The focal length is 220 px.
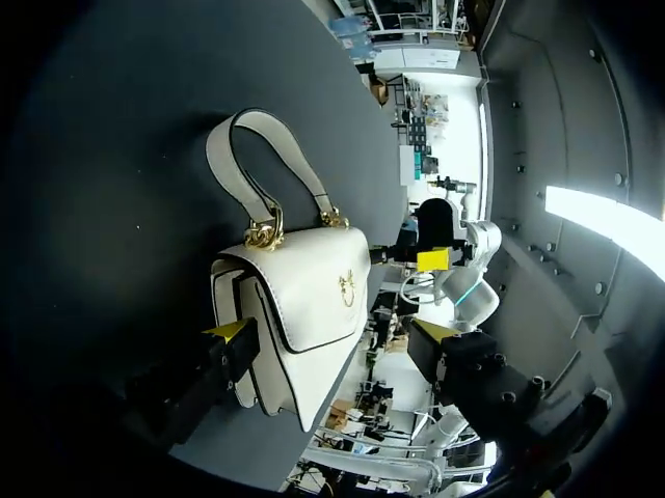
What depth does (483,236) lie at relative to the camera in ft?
1.24

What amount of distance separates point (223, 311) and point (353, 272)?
142 mm

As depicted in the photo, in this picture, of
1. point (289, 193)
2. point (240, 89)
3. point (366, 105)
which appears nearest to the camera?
point (240, 89)

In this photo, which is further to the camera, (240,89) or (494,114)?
(494,114)

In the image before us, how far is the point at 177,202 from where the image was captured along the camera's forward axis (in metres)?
0.10

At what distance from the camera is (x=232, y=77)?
0.368 feet

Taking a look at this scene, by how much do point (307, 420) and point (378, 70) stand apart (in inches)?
208.87

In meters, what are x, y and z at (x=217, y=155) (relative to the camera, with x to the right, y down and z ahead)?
(-0.062, -0.050, 0.100)

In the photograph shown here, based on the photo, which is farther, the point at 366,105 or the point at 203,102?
the point at 366,105

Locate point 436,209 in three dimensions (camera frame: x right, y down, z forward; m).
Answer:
(0.173, -0.064, 0.332)

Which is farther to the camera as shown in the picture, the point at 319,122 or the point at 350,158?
the point at 350,158

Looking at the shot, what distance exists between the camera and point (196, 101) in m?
0.09

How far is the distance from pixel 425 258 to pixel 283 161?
0.20 metres

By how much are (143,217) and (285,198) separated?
135 mm

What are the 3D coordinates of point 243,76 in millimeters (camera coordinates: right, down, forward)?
(-69, -133, 122)

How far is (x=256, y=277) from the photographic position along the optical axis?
0.11 m

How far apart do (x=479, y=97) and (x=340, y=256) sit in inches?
225.67

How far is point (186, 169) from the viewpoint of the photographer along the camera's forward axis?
3.96 inches

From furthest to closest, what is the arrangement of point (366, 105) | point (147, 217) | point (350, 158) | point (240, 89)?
point (366, 105), point (350, 158), point (240, 89), point (147, 217)

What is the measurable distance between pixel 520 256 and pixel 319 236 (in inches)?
188.11

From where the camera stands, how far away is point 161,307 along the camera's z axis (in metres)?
0.09

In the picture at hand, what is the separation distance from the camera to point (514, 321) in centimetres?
332.4

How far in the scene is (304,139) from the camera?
223mm
